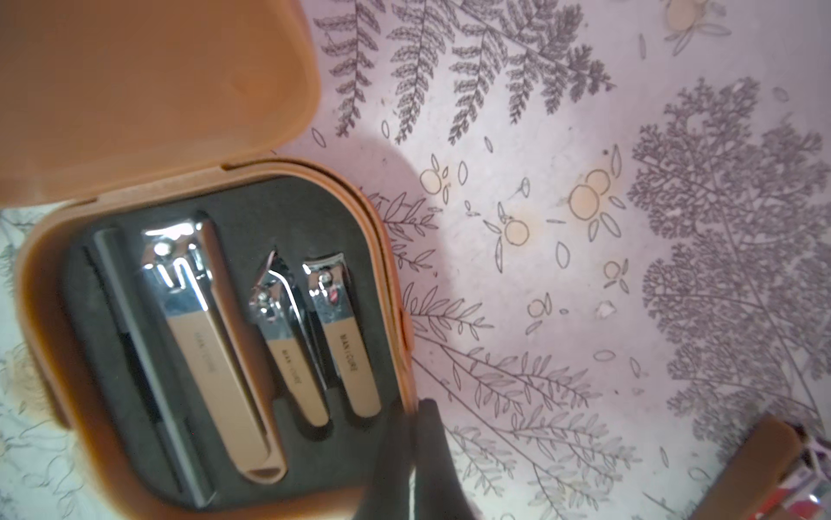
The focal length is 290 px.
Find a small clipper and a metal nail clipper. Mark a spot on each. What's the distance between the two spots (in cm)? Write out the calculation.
Small clipper: pixel (327, 273), depth ~ 9.0 cm
Metal nail clipper: pixel (177, 261), depth ~ 8.5 cm
Offset across the image ~ 4.2 cm
Depth offset = 9.0 - 8.5 = 0.5 cm
Total distance = sqrt(offset across the image**2 + depth offset**2) = sqrt(4.2**2 + 0.5**2) = 4.2 cm
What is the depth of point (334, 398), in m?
0.098
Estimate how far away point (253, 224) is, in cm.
9.0
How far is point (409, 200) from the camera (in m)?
0.101
